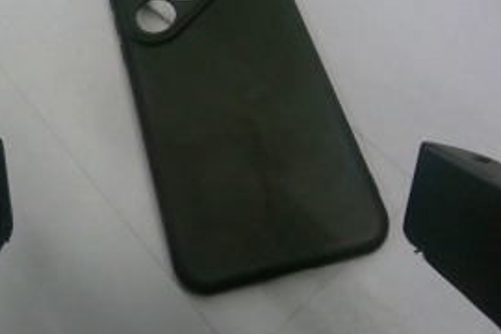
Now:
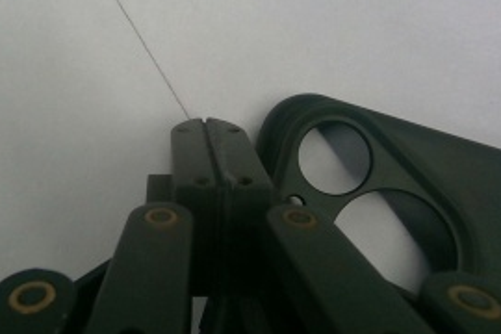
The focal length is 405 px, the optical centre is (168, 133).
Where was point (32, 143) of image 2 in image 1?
out of view
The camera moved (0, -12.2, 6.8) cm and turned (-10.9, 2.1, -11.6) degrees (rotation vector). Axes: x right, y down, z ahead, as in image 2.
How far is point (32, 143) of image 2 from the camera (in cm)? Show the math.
In image 1: out of view, so can't triangulate
Depth ≈ 11.5 cm
